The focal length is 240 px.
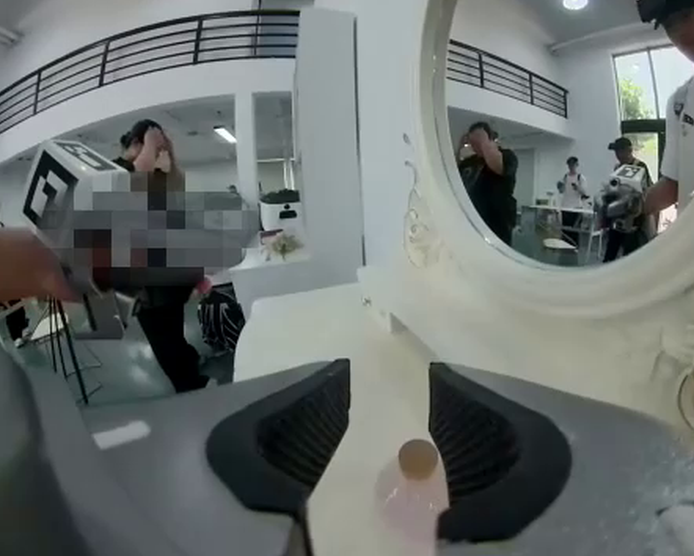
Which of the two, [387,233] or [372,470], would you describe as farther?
[387,233]

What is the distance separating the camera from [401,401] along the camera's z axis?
32.9 cm

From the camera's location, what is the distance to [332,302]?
0.653 metres

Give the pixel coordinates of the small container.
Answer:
(409, 492)

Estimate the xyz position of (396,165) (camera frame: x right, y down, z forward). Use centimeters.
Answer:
(12.2, -29.1, 56.2)

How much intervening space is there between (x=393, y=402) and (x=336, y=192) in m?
0.860

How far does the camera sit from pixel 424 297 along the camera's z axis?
447 millimetres

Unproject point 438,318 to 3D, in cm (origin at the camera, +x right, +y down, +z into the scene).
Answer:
(14.7, 6.8, 36.6)

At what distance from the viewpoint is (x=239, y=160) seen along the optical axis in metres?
2.600

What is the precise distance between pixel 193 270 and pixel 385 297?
1.154 feet

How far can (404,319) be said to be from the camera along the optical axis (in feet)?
1.245

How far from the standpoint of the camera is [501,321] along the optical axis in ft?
0.986

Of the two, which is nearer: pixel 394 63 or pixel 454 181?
pixel 454 181

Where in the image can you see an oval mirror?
[599, 88]

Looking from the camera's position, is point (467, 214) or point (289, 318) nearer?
point (467, 214)

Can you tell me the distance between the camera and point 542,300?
0.222 metres

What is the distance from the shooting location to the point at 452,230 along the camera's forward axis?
14.64 inches

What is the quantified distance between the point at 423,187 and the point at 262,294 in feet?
2.816

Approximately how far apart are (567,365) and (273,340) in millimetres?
519
